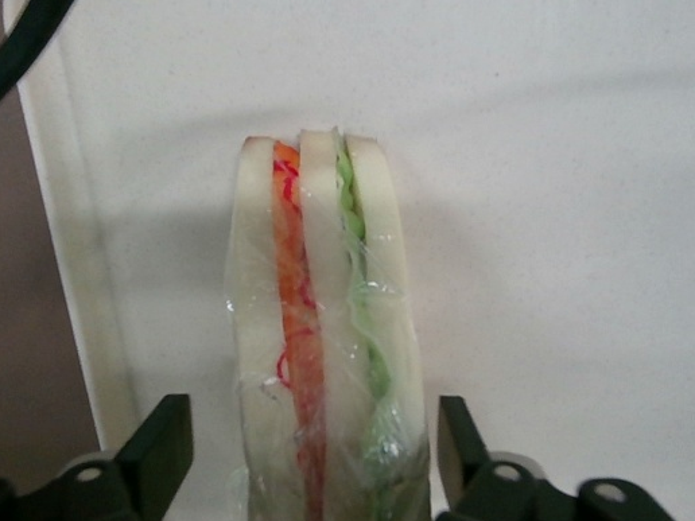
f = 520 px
<question>Give me the range from the camera to the surface at (170, 249). [centimetres]</question>
<answer>19.3 centimetres</answer>
<question>How far off is the surface at (573, 475) from whoever took this picture (centimetres)?</question>
<answer>20.7 centimetres</answer>
<question>What is the direct line distance between the surface at (173, 216) and the surface at (70, 302) (centimetres)?</question>
<answer>5.4 centimetres</answer>
